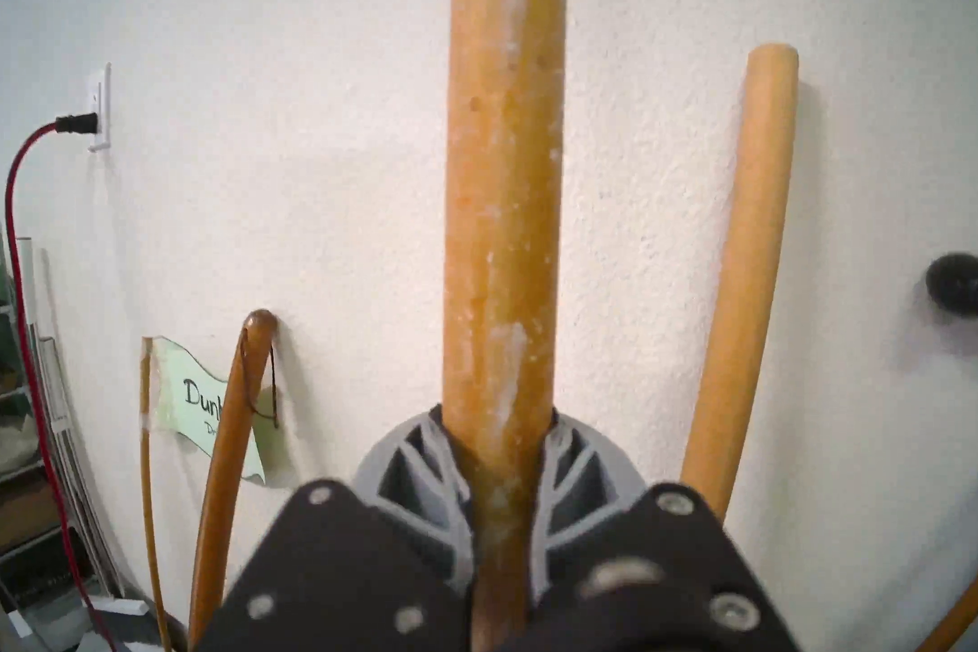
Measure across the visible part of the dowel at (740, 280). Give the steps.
Actual size: about 3.0 cm
Opposite edges: (719, 277), (775, 286)
Size in the image = sqrt((775 - 719)^2 + (286 - 277)^2) = 57 px
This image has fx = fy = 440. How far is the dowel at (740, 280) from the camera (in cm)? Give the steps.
Distance = focal length * actual size / size in the image = 440 * 3.0 / 57 = 23.2 cm
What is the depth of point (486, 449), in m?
0.094
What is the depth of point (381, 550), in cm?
6.5
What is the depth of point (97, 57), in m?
0.498
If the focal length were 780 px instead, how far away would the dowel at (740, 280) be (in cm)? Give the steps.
Distance = focal length * actual size / size in the image = 780 * 3.0 / 57 = 41.1 cm
